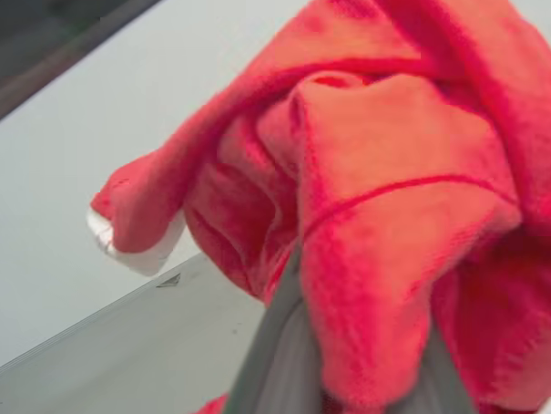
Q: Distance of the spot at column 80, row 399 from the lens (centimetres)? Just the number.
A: 72.6
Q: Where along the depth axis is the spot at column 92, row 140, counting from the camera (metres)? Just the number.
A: 0.668
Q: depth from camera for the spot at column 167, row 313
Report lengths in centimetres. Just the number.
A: 81.0
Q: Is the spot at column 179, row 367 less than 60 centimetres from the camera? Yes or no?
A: no
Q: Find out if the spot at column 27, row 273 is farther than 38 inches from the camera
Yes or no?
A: no
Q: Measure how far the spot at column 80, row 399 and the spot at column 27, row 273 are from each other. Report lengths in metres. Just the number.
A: 0.205
